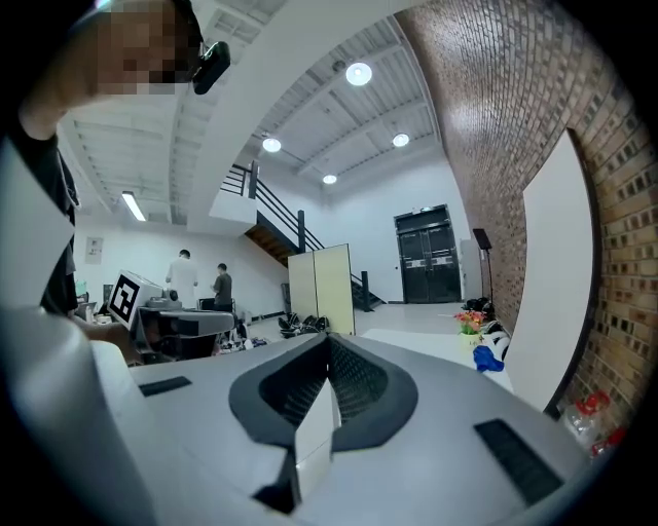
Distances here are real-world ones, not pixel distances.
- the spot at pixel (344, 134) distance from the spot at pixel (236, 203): 442.1 cm
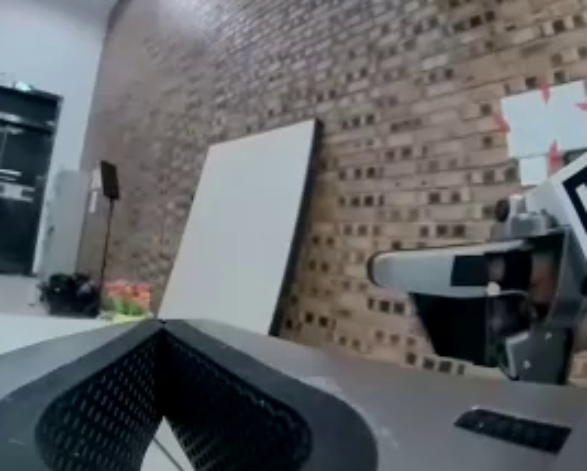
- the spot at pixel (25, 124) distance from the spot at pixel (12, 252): 225.9 cm
